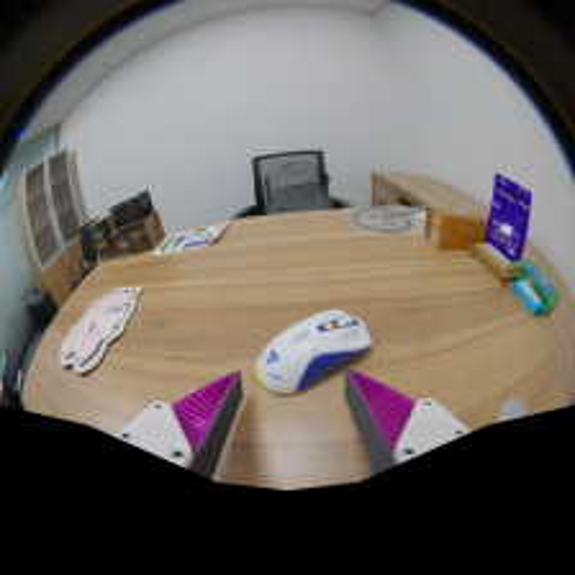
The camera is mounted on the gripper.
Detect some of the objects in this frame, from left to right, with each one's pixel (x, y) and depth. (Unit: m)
small brown box: [139, 237], 0.531 m
black box: [139, 206], 0.495 m
black mesh office chair: [286, 180], 1.087 m
white computer mouse: [324, 342], 0.205 m
wooden cabinet: [388, 188], 0.957 m
small brown box: [442, 227], 0.345 m

